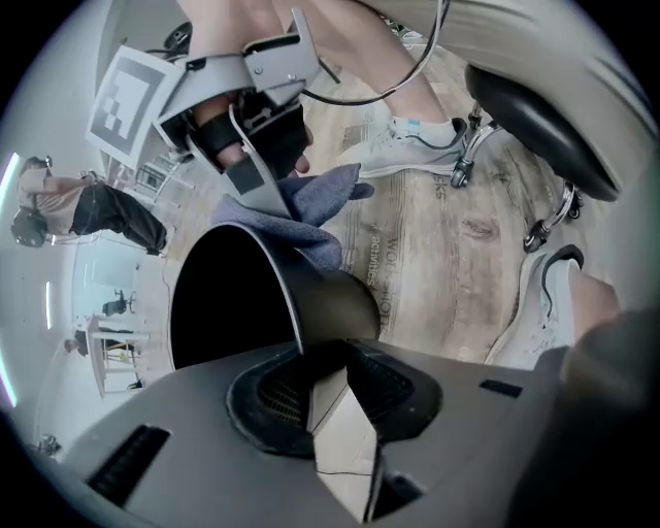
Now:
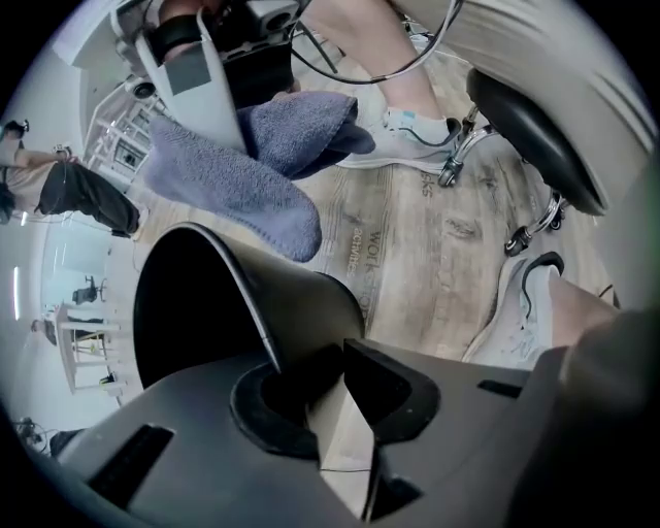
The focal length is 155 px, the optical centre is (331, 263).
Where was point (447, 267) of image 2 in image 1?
[465, 269]
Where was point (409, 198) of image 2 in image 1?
[423, 202]
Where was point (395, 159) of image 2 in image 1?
[406, 165]
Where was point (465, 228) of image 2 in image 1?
[482, 227]
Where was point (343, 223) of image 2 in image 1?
[361, 232]
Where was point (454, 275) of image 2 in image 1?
[473, 277]
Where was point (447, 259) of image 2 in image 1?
[465, 260]
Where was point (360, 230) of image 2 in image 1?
[377, 238]
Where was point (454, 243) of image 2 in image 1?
[471, 244]
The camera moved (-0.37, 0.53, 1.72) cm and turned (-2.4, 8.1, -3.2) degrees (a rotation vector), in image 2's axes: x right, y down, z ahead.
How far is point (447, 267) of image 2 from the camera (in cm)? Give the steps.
In image 1: (465, 269)
Lens distortion: too large to triangulate
Depth by eye ≈ 25.5 cm
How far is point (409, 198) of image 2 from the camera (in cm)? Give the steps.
In image 1: (423, 202)
Lens distortion: too large to triangulate
Depth by eye ≈ 29.9 cm
